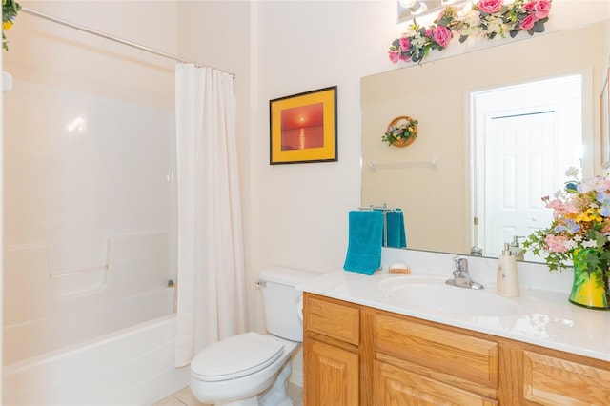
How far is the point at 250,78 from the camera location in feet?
7.35

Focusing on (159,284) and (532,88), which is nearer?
(532,88)

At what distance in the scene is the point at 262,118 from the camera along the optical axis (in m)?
2.25

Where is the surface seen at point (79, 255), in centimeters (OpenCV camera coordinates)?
(-154, 36, 230)

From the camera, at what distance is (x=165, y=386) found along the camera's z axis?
1.95 meters

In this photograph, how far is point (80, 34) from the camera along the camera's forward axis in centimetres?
235

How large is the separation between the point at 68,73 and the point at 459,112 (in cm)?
247

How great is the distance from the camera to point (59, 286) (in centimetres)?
220

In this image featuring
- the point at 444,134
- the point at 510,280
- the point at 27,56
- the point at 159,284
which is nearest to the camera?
the point at 510,280

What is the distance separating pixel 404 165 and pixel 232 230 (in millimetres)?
1123

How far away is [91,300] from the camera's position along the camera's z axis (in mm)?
2303

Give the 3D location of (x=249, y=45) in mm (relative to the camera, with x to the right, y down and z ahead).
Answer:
(-370, -1045, 2238)

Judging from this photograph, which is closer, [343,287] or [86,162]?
[343,287]

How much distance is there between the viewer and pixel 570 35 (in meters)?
1.29

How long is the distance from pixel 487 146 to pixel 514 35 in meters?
0.46

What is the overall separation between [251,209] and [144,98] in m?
1.34

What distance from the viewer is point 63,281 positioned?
2.22 meters

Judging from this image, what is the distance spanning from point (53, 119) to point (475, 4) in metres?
2.50

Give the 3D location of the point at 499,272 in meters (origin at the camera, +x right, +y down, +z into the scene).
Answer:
(0.74, 0.26, 1.28)

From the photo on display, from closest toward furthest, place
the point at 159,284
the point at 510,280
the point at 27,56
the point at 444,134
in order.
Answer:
the point at 510,280 < the point at 444,134 < the point at 27,56 < the point at 159,284

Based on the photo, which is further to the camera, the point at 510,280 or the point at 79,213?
the point at 79,213

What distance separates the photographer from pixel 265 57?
2234 mm

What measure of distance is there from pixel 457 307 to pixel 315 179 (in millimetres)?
1008
